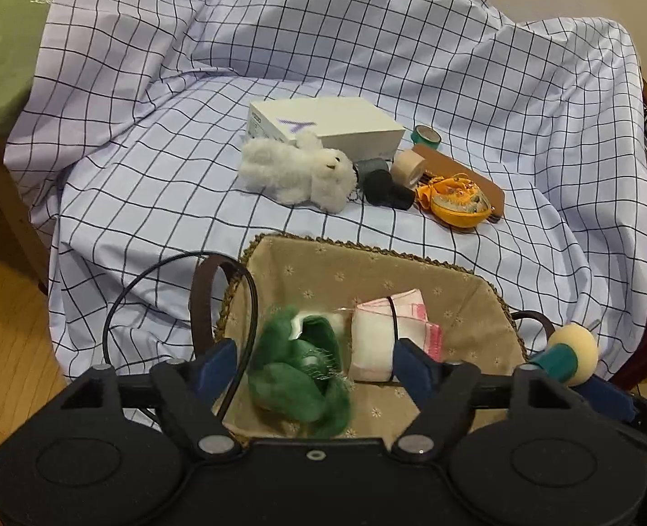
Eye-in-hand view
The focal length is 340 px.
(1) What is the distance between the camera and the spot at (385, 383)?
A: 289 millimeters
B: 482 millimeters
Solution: A
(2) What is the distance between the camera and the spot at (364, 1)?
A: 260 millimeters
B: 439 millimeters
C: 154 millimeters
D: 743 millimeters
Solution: B
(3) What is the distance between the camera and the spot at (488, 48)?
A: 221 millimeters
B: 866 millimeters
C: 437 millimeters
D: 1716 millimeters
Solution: C
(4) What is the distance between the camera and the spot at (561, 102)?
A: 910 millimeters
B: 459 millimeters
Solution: B
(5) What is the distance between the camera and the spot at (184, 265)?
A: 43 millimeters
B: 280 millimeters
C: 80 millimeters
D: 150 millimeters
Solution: B
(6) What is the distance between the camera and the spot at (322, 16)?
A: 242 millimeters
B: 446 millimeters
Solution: B
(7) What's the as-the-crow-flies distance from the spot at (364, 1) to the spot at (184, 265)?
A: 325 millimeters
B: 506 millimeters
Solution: B
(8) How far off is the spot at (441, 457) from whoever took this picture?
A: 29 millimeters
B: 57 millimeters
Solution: B
